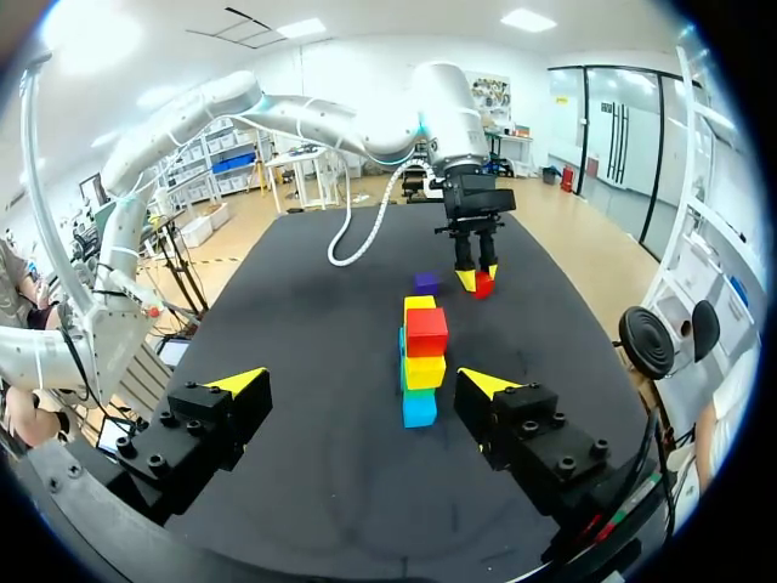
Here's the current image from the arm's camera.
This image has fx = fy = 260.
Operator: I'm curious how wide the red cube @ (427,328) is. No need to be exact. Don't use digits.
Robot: Three centimetres
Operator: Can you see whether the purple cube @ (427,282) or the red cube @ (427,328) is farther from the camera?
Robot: The purple cube
